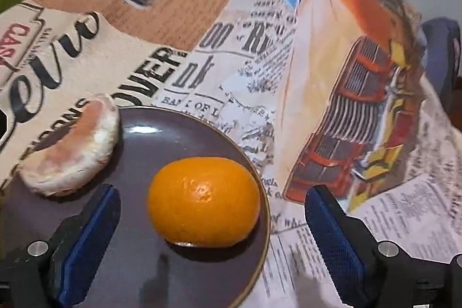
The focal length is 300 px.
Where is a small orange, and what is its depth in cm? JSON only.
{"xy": [202, 200], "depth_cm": 15.0}
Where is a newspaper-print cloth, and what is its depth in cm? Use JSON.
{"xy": [305, 67], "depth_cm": 30.8}
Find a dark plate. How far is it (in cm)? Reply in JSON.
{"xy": [154, 293], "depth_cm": 15.8}
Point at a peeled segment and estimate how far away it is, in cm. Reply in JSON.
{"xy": [62, 168], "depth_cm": 19.5}
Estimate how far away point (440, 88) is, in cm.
93.2
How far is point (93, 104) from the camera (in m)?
0.241
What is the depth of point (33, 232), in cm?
17.3
